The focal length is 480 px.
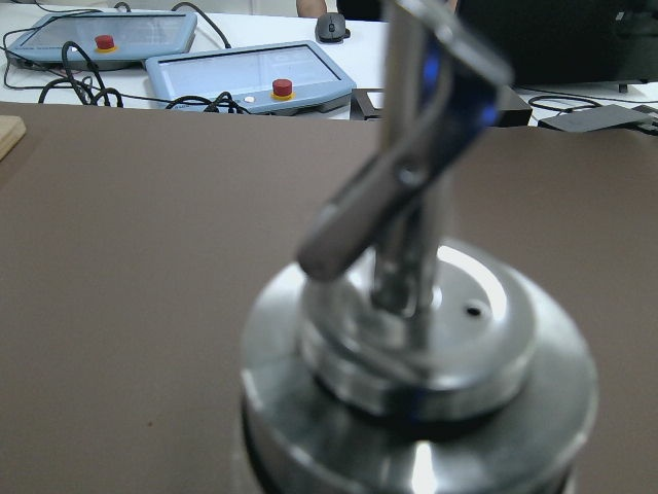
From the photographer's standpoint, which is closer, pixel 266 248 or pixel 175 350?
pixel 175 350

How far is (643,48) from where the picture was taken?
526 mm

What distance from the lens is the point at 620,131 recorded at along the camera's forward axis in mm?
502

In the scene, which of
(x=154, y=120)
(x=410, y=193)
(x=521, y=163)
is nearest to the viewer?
(x=410, y=193)

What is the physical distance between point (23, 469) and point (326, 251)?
205 millimetres

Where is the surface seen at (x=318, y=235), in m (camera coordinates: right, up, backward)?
(-0.003, 0.003, -0.116)

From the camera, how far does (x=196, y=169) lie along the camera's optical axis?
0.417m

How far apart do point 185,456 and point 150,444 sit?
19 millimetres

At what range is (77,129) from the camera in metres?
0.458

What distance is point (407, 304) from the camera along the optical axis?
129 millimetres

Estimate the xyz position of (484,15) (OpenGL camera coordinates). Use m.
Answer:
(0.151, 0.225, -0.465)

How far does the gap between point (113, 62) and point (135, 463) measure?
75.1cm

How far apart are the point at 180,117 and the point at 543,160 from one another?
1.185 feet

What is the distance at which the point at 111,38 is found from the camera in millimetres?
794

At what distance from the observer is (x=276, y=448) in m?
0.120

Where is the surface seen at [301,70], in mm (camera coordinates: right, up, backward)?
(-47, 286, -777)

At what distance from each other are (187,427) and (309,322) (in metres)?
0.145

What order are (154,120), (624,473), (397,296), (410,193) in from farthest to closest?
1. (154,120)
2. (624,473)
3. (397,296)
4. (410,193)

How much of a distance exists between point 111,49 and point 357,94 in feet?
1.484

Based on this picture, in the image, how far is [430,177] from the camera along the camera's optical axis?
103mm

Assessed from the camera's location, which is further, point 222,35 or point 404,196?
point 222,35

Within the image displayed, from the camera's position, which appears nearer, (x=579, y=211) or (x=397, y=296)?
(x=397, y=296)

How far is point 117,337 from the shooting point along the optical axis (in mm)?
281
